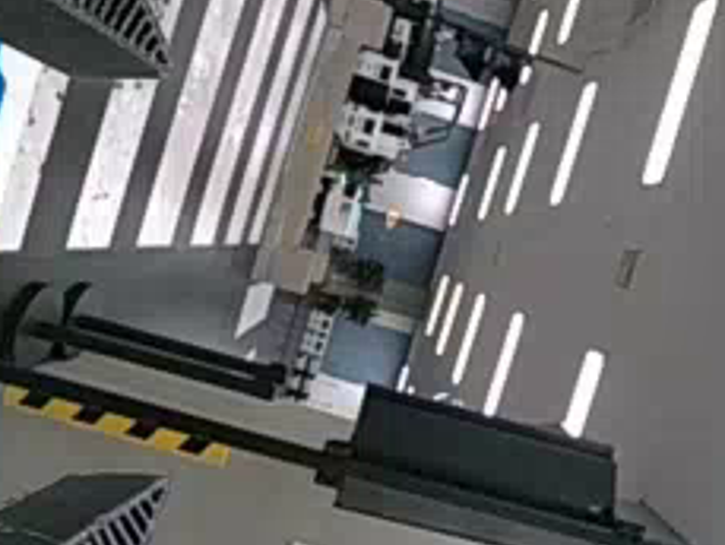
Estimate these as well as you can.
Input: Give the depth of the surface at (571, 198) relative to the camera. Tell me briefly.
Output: The surface at (571, 198) appears at a camera distance of 5.84 m.
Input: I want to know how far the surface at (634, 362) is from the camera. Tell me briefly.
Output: In camera coordinates, the surface at (634, 362) has a depth of 3.73 m.
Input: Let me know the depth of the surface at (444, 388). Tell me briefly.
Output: From the lens, the surface at (444, 388) is about 8.88 m away.
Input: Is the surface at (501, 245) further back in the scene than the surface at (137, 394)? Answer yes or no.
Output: Yes.
